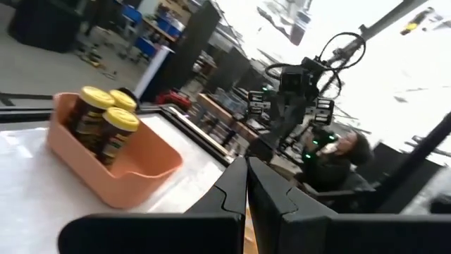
distance from the yellow lid at (120, 117) to the yellow-lidded jar at (124, 102) is roughly 67 millimeters
Looking at the yellow-lidded jar at (124, 102) and the yellow lid at (120, 117), the camera sits closer to the yellow lid.
A gripper closing on the yellow lid at (120, 117) needs an opening of about 48 millimeters.
